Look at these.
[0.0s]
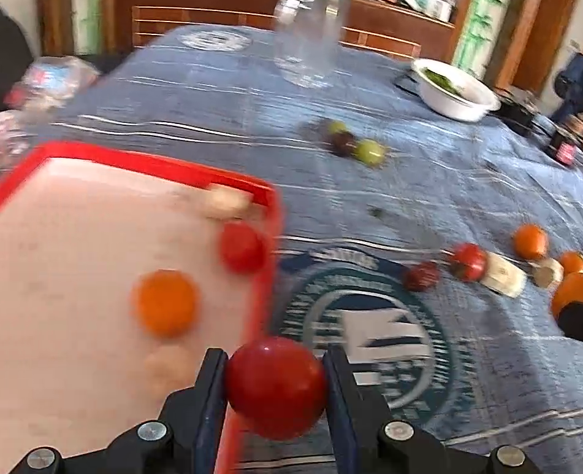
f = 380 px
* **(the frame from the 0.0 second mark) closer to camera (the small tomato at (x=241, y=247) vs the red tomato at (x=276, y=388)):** The red tomato
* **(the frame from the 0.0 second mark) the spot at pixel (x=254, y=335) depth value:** 18 centimetres
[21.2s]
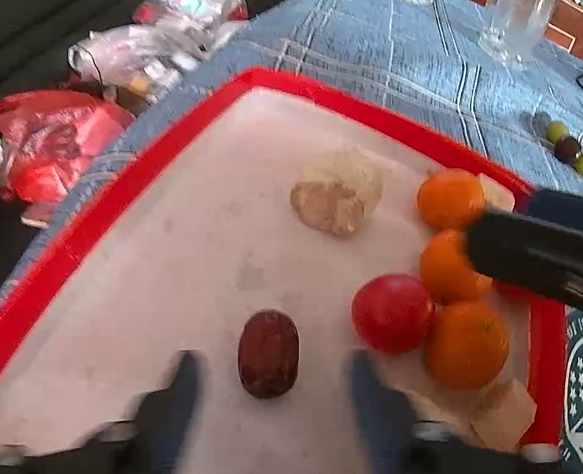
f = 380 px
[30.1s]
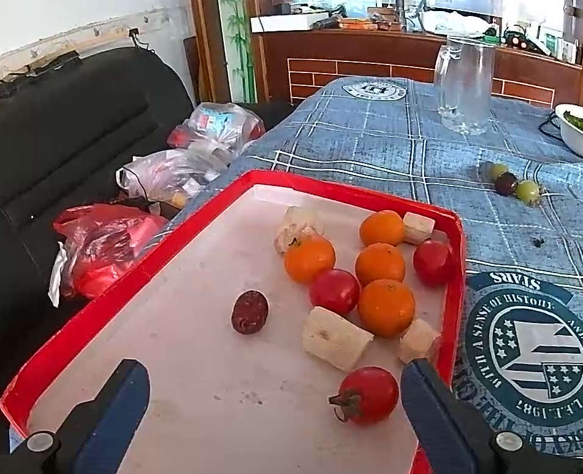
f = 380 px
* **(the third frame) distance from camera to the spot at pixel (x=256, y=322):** 22 centimetres
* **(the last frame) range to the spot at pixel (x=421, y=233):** 29 centimetres
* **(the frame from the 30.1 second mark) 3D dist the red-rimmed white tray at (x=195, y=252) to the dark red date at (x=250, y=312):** 9 centimetres
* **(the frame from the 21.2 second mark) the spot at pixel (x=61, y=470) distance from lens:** 6 centimetres
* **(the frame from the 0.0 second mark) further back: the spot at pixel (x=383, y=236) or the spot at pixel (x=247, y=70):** The spot at pixel (x=247, y=70)
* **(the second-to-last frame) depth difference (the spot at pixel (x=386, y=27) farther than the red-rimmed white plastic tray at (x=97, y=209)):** 24 centimetres
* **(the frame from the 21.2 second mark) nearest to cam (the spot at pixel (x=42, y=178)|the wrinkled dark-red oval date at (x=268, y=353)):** The wrinkled dark-red oval date at (x=268, y=353)
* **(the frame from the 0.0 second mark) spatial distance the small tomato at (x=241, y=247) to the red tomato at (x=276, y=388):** 14 centimetres
